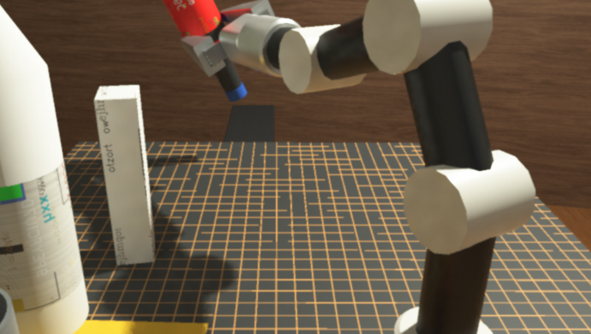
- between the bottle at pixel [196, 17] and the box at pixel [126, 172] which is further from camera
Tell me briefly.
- Looks like the bottle.
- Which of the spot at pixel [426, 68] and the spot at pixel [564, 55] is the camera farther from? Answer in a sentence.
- The spot at pixel [564, 55] is farther.
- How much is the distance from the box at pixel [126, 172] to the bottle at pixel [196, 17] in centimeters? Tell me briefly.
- 27.4 centimeters
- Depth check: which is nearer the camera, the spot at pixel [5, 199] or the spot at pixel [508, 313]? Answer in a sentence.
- It looks like the spot at pixel [5, 199] is nearer.
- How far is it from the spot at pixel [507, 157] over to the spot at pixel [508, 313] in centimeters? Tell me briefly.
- Somewhere around 20.2 centimeters.
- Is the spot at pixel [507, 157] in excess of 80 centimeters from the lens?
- nope
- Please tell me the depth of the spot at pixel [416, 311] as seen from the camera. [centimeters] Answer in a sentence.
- It's 46.5 centimeters away.
